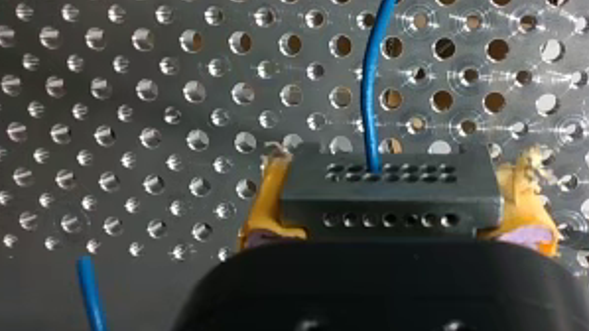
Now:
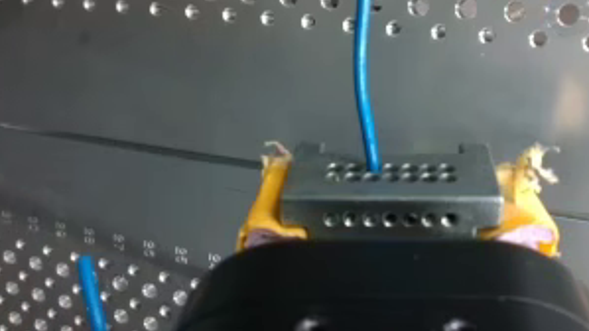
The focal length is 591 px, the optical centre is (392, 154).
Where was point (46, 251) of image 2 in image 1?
out of view
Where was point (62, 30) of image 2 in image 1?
out of view
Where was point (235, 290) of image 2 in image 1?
on the gripper
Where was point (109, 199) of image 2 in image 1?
out of view
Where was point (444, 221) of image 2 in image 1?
moved
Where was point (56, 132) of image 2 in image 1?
out of view
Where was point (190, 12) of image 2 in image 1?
out of view
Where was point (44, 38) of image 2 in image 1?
out of view
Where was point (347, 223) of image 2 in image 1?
moved
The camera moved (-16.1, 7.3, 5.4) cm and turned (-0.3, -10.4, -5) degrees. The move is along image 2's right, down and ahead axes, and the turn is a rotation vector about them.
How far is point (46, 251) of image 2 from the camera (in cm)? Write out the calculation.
Match in image 1: out of view, so can't triangulate
Depth by eye ~ 34.7 cm
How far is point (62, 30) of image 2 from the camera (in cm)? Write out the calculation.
Match in image 1: out of view, so can't triangulate
Depth by eye ~ 30.8 cm
